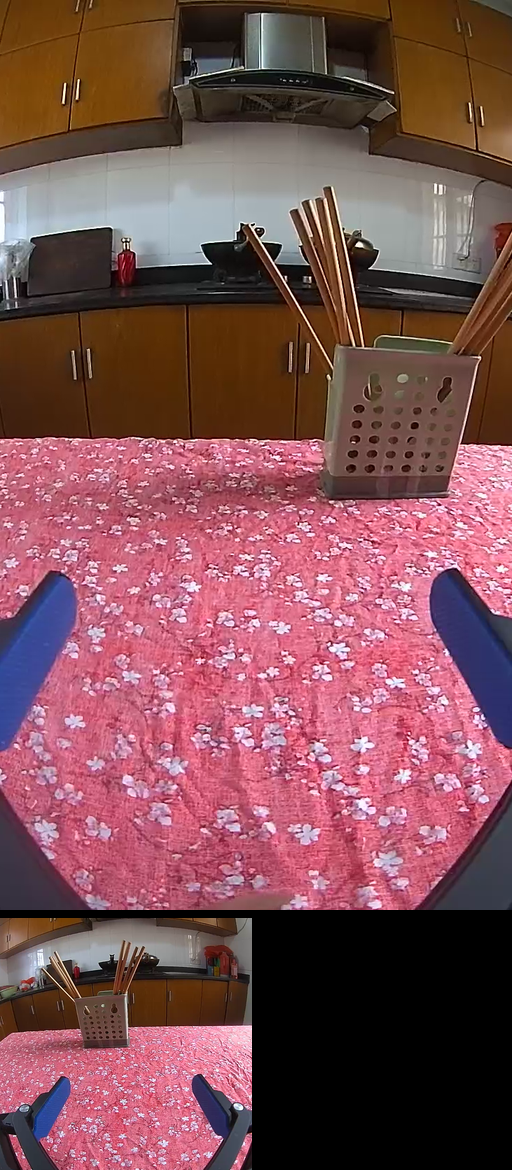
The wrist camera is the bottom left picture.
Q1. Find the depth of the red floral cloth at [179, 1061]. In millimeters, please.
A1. 317 millimeters

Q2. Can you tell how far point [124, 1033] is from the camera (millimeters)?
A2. 372 millimeters

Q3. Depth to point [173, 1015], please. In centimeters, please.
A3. 148.6 centimeters

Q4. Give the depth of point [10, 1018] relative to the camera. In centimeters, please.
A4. 138.8 centimeters

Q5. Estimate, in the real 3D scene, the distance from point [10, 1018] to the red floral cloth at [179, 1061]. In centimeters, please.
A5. 192.9 centimeters

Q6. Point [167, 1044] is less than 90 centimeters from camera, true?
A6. yep

